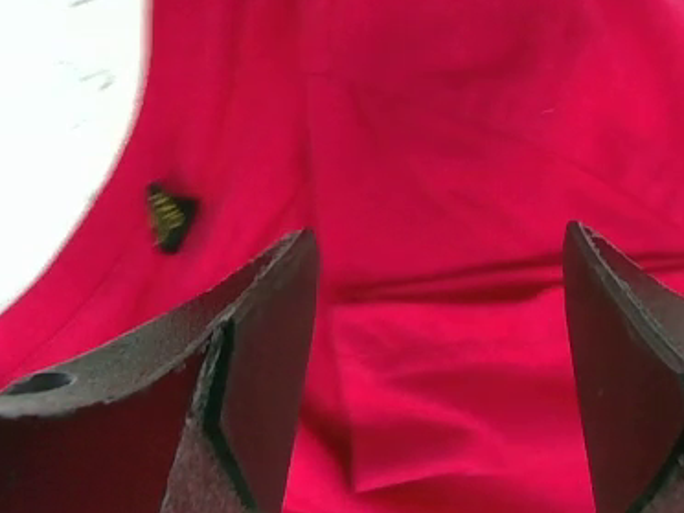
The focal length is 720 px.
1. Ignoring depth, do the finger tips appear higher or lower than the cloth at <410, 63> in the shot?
lower
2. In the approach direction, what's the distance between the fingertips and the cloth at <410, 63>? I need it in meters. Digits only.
0.062
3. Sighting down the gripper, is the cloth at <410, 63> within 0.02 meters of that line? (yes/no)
yes
